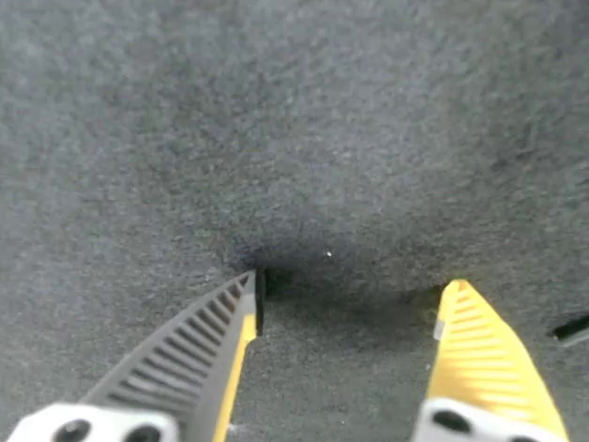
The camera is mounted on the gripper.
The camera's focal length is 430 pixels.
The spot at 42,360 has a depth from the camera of 0.265 m.
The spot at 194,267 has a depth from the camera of 0.203 m.
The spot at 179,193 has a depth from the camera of 0.176 m.
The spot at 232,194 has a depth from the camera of 0.175 m.
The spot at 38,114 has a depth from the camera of 0.156 m.
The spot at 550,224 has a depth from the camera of 0.175 m.
